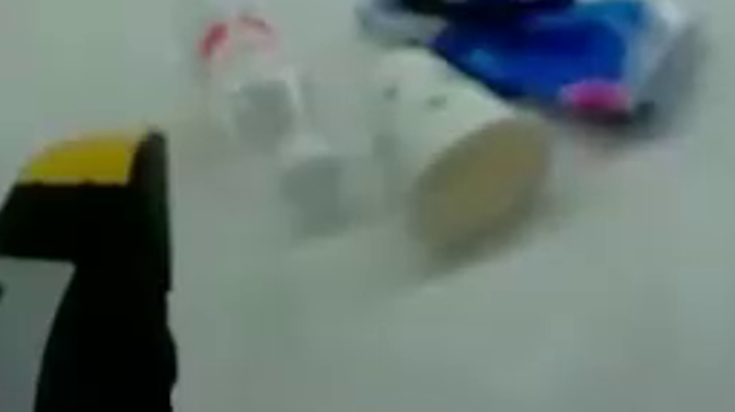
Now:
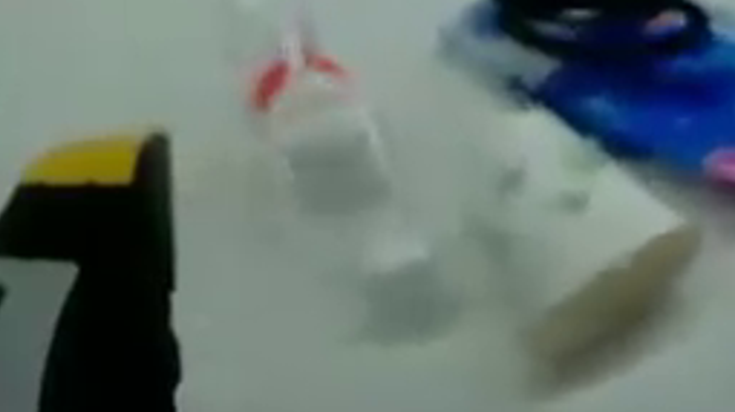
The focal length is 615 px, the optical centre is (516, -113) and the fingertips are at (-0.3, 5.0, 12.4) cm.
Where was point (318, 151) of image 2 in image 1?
[249, 92]
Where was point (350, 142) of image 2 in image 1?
[274, 84]
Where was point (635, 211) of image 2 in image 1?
[478, 107]
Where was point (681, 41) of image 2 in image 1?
[547, 4]
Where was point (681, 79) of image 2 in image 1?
[545, 31]
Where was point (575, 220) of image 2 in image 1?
[433, 115]
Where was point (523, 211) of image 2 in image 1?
[397, 115]
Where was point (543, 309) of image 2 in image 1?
[410, 184]
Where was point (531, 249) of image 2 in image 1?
[408, 147]
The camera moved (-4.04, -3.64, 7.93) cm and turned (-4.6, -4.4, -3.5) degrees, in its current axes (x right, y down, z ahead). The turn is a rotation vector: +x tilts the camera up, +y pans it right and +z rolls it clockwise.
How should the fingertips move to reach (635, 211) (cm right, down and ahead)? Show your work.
In image 1: (478, 107)
Lens distortion: too large to triangulate
Depth ≈ 18.6 cm
Right of the camera ≈ 4.0 cm
Down from the camera ≈ 11.1 cm
From the fingertips = (right, down, depth) - fingertips = (4.0, 11.1, 18.6) - (-0.3, 5.0, 12.4) = (4.3, 6.1, 6.2) cm
Between the fingers? no
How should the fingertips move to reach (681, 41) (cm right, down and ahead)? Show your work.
In image 1: (547, 4)
Lens distortion: too large to triangulate
Depth ≈ 29.9 cm
Right of the camera ≈ 8.4 cm
Down from the camera ≈ 7.9 cm
From the fingertips = (right, down, depth) - fingertips = (8.4, 7.9, 29.9) - (-0.3, 5.0, 12.4) = (8.7, 2.9, 17.5) cm
Between the fingers? no
